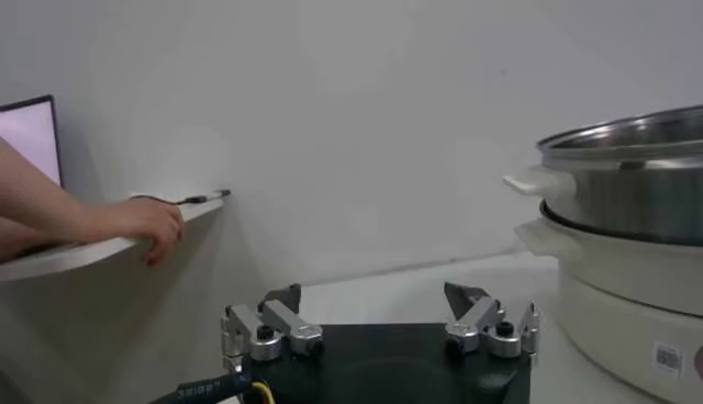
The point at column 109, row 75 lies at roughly 67.1 centimetres from the camera.
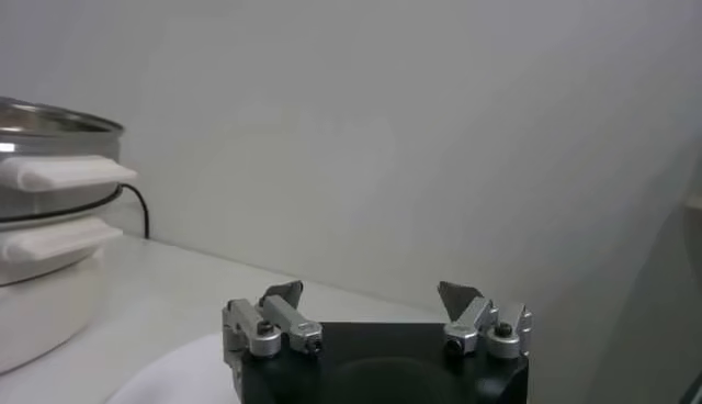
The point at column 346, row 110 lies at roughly 57.0 centimetres from the camera.
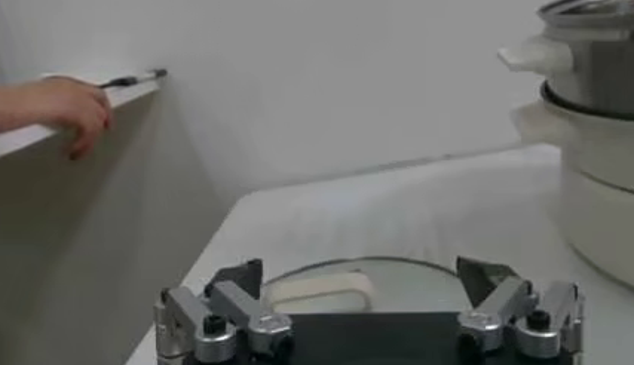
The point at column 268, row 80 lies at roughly 73.0 centimetres from the camera.
